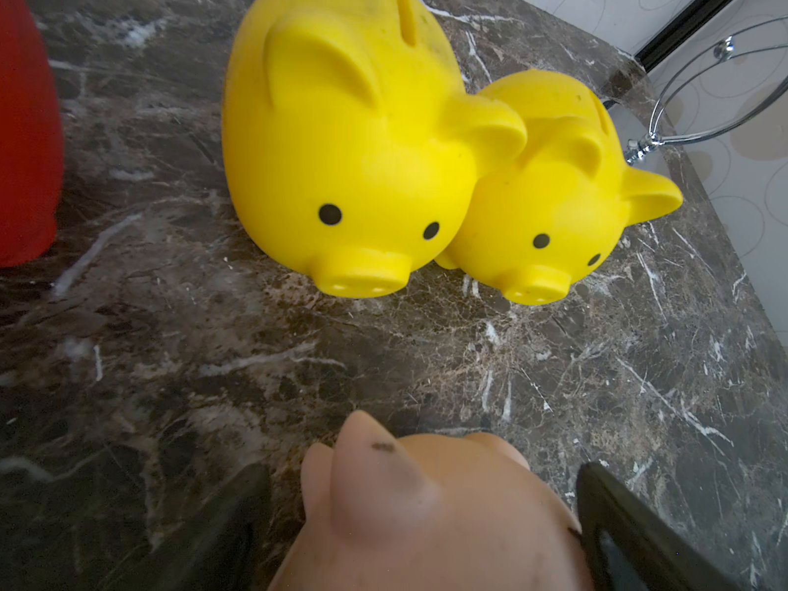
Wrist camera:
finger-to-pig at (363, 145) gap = 4in
